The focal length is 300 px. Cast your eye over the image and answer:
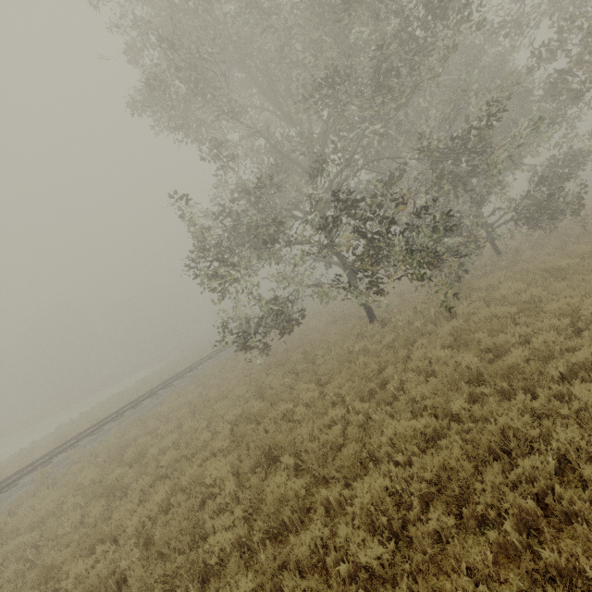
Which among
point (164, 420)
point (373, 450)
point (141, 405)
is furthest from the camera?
point (141, 405)

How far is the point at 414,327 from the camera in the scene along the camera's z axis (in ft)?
36.6

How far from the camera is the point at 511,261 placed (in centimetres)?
1486

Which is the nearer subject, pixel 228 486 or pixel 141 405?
pixel 228 486

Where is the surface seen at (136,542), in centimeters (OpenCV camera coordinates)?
(-333, 514, 617)

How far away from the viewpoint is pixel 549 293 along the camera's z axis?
9023 mm

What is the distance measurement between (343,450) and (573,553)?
119 inches

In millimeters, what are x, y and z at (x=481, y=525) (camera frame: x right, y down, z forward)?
(2389, 2961, 3812)

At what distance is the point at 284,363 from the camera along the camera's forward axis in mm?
14227

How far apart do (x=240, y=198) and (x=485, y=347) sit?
1137 centimetres

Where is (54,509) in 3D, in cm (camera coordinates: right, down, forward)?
(-760, 670, 930)

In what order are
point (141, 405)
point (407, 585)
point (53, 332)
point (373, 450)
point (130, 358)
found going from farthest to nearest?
point (130, 358) > point (53, 332) > point (141, 405) > point (373, 450) > point (407, 585)

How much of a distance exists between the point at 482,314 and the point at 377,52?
8213 mm

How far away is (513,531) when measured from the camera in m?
3.33

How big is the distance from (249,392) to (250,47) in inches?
518

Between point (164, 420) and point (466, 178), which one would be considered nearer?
point (466, 178)

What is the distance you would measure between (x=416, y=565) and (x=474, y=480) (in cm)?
127

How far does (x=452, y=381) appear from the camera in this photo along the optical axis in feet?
22.0

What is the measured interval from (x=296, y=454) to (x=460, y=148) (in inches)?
431

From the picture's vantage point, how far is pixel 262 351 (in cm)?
1355

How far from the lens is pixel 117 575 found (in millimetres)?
5289
